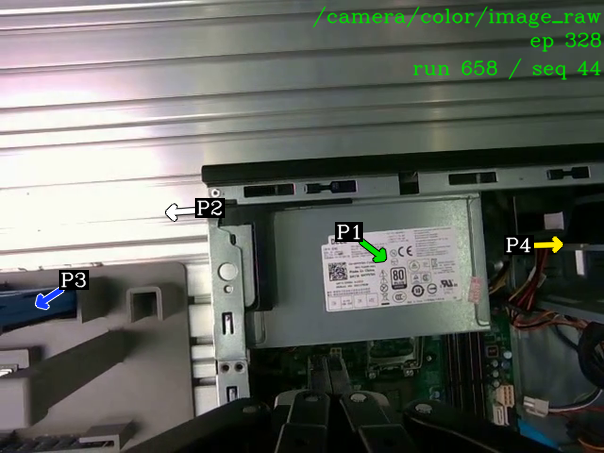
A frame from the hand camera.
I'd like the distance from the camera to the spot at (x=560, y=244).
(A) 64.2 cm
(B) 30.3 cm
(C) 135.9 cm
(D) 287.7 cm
B
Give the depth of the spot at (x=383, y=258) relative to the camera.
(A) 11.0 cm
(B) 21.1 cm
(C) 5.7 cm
B
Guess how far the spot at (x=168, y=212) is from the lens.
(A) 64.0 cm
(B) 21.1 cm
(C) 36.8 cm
C
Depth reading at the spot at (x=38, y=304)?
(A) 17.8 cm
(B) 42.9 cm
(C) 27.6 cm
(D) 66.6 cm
C
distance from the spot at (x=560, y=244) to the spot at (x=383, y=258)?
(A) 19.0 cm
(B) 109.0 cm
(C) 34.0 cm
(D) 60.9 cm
A
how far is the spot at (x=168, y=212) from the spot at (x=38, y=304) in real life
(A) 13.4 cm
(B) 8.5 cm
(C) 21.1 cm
A
